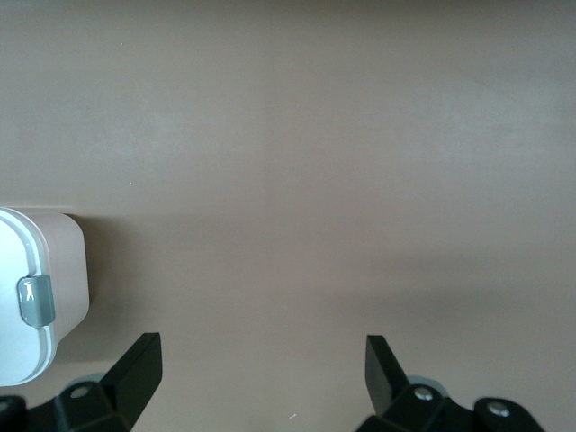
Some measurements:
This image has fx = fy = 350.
Depth-wise, along the approach, the white lid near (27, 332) lies in front of the fingers by 257 millimetres.
Measured sideways from the fingers, the position of the white lid is 314 millimetres to the left.
